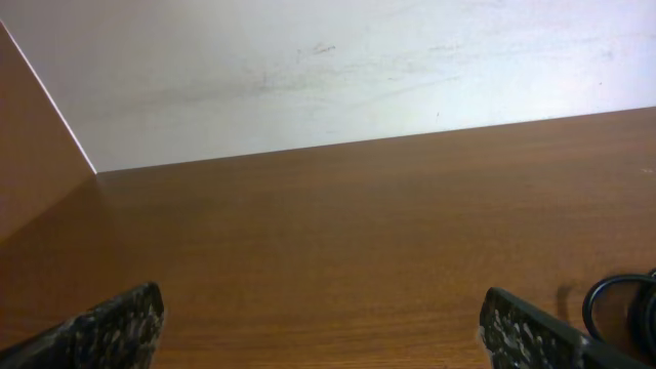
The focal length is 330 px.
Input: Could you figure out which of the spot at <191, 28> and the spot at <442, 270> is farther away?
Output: The spot at <191, 28>.
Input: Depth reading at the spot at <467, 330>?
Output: 10.4 inches.
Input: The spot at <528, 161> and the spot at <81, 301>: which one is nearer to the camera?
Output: The spot at <81, 301>.
